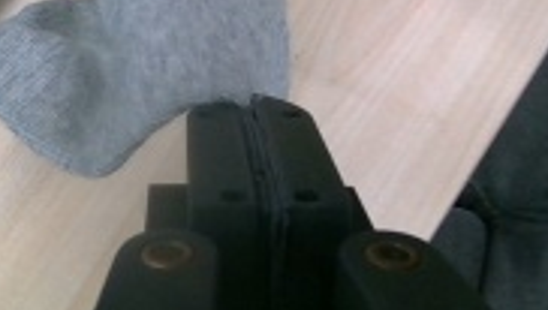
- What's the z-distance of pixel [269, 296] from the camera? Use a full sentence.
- The distance from the camera to pixel [269, 296] comes out to 85 millimeters.
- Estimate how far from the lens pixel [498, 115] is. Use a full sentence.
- The distance from the camera to pixel [498, 115] comes out to 274 millimeters.
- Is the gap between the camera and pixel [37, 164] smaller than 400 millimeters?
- yes
